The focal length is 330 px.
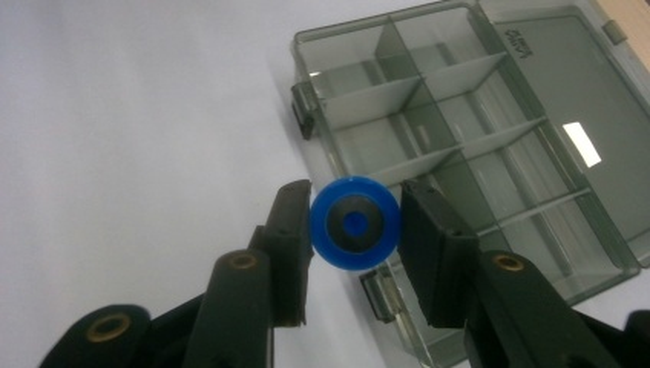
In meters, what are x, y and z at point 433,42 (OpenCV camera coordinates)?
(0.082, -0.107, 0.251)

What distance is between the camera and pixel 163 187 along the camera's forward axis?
0.200 m

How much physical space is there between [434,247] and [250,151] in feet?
0.534

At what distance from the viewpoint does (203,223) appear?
0.644 feet

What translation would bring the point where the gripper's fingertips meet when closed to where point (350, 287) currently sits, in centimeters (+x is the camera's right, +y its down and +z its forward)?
(0.6, 5.4, 8.3)

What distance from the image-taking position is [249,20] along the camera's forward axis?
0.247m

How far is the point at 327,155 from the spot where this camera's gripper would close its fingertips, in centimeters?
10.9

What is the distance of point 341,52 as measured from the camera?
0.735 ft

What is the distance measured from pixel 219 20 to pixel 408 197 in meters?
0.223

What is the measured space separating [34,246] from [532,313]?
23.3 centimetres

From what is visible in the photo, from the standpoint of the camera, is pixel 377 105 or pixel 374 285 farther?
pixel 377 105

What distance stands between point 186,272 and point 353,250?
13.5 cm

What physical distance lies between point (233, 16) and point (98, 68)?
9.9cm

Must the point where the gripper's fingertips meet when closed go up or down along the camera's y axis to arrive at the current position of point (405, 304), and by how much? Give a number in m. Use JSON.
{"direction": "down", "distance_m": 0.049}

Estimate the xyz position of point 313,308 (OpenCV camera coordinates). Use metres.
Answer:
(-0.006, 0.071, 0.188)

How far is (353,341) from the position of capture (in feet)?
0.610

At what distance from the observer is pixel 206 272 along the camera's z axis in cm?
18.8

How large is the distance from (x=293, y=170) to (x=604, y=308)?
0.216m

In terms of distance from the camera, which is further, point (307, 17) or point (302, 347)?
point (307, 17)

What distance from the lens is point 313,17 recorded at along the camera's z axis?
0.255m

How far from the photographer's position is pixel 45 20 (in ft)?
0.744

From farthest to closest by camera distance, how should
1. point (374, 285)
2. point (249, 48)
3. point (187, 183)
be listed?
point (249, 48) > point (187, 183) > point (374, 285)

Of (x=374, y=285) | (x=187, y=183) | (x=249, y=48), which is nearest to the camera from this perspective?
(x=374, y=285)

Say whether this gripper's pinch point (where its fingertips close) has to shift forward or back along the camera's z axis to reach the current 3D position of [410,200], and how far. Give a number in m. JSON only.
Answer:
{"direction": "back", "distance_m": 0.027}

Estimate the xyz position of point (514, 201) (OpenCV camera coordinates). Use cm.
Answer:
(12.8, 1.2, 22.3)

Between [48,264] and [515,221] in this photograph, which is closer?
[48,264]

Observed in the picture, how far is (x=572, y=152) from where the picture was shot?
0.239 meters
